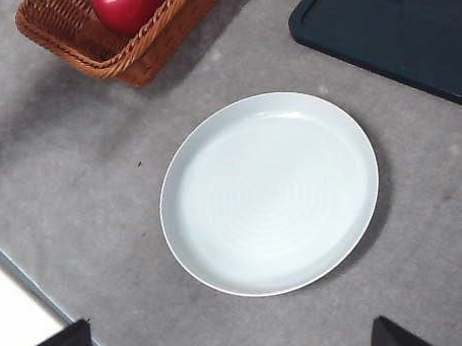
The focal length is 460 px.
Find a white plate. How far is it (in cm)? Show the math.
Pixel: (269, 191)
Endpoints: (169, 244), (370, 144)
Apparent size = √((370 − 169)² + (244 − 144)²) = 225 px
Actual size ≈ 18.5 cm
Depth = focal length × actual size ÷ apparent size = 460 × 18.5 ÷ 225 = 37.8 cm
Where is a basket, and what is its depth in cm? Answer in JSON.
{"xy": [55, 16], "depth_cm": 53.4}
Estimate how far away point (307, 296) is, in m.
0.352
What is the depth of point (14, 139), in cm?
52.6
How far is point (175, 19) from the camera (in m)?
0.455
